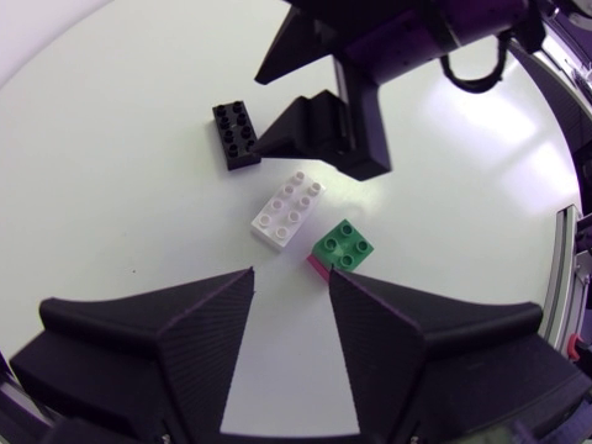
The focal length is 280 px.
point x=358, y=395 distance to camera = 0.07 m
point x=334, y=264 distance to camera = 0.19 m
point x=313, y=338 distance to camera = 0.21 m
